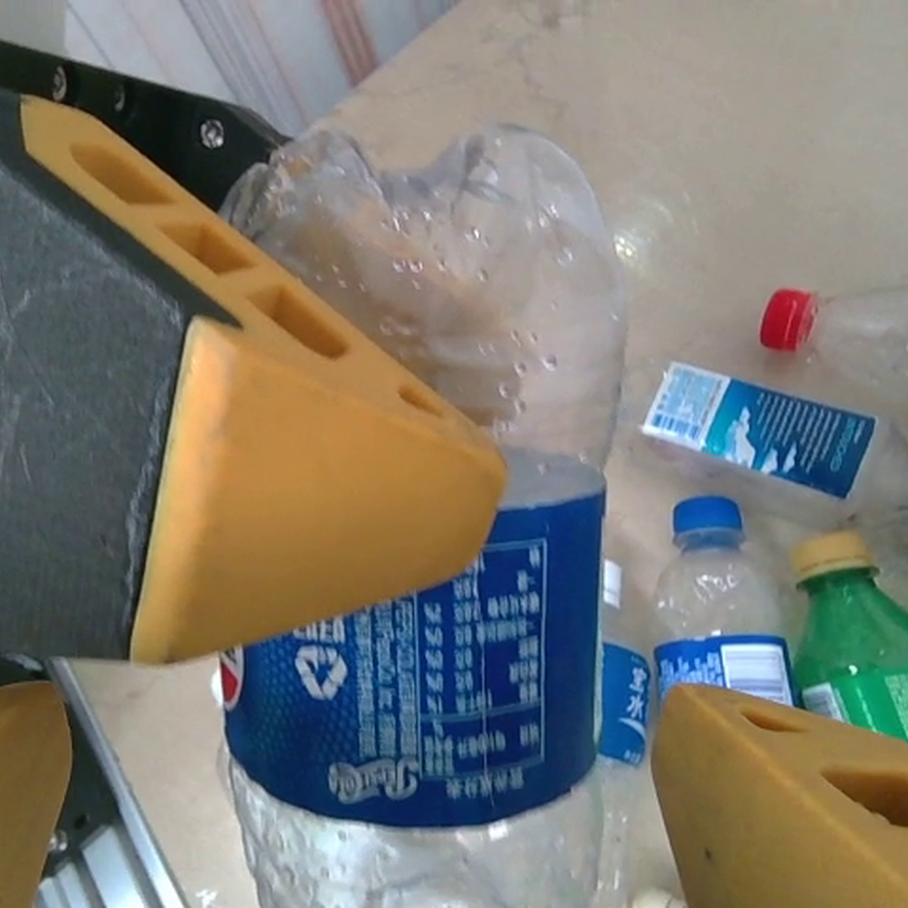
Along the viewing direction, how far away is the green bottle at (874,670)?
From where the picture was taken, the green bottle at (874,670) is about 28.6 cm away.
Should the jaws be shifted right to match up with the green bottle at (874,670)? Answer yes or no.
yes
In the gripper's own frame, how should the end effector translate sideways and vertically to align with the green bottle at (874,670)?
In the gripper frame, pointing the fingers straight at the green bottle at (874,670) calls for a shift of 19.8 cm right and 13.3 cm down.
